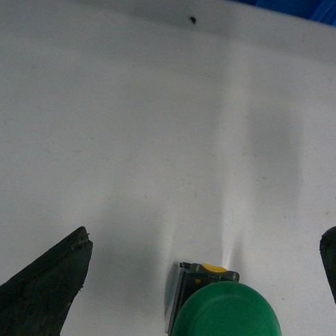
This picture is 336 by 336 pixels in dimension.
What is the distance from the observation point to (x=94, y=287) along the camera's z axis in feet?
0.534

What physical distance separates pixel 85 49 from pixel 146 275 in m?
0.157

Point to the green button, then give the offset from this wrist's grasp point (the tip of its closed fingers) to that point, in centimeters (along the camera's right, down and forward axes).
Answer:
(227, 311), offset (0.4, 2.0, -1.5)

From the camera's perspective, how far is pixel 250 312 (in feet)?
0.283

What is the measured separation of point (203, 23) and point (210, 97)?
0.062 meters

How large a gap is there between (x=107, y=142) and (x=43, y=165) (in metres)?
0.041

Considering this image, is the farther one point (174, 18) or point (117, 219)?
point (174, 18)

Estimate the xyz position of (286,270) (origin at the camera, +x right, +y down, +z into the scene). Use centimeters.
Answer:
(7.6, 6.6, 17.4)

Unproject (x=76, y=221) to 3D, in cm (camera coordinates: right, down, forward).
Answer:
(-5.5, 3.2, 17.1)

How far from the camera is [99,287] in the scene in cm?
16.3

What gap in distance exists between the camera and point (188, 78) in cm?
20.2

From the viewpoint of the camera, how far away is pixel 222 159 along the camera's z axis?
0.189 meters

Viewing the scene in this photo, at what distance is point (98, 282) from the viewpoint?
164 millimetres

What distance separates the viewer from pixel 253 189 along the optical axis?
0.186m

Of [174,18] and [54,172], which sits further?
[174,18]

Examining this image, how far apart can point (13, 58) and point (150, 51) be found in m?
0.092

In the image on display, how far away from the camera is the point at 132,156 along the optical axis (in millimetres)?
184
